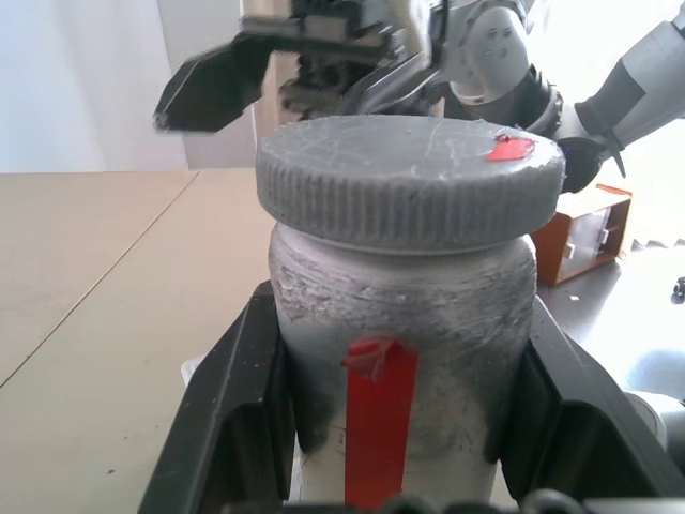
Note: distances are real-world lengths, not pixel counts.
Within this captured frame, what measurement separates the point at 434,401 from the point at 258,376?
1.02 inches

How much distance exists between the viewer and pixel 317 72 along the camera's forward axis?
0.17 meters

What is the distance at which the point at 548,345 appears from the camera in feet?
0.22

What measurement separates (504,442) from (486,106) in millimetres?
281

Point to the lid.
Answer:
[410, 177]

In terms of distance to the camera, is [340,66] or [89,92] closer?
[340,66]

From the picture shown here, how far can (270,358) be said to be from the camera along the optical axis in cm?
6.4

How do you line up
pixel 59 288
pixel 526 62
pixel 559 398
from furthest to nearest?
pixel 59 288, pixel 526 62, pixel 559 398

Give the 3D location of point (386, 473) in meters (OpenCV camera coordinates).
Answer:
(0.007, 0.035, 0.068)

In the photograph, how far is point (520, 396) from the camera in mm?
68

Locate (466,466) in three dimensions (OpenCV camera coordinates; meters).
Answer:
(0.021, 0.035, 0.070)

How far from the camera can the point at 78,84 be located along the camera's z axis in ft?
2.92

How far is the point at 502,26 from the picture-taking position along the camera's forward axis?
0.848 feet

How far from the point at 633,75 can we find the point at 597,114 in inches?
1.30

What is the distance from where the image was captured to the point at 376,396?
6.1 centimetres

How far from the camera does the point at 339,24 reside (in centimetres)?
15.7

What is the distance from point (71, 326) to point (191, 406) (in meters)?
0.35

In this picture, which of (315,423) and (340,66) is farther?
(340,66)
